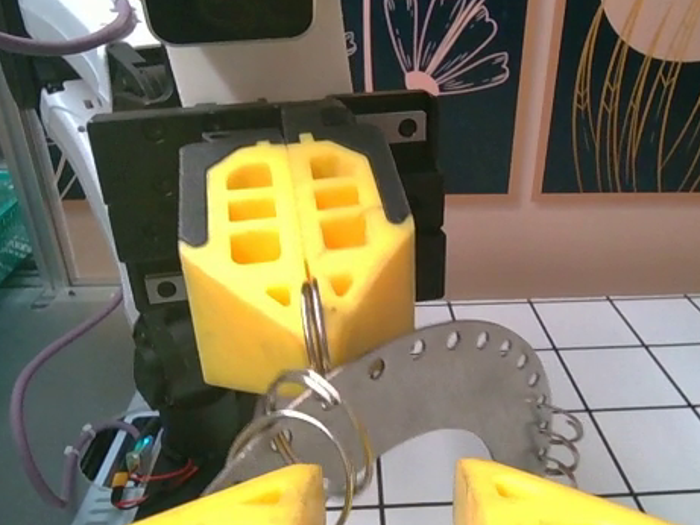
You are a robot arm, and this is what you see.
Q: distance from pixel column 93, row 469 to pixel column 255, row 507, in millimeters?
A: The vector from pixel column 93, row 469 to pixel column 255, row 507 has a length of 497 mm.
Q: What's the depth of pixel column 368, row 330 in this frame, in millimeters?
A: Seen from the camera, pixel column 368, row 330 lies at a depth of 118 mm.
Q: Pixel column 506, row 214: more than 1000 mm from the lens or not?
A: no
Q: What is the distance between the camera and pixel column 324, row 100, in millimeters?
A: The camera is separated from pixel column 324, row 100 by 169 mm.
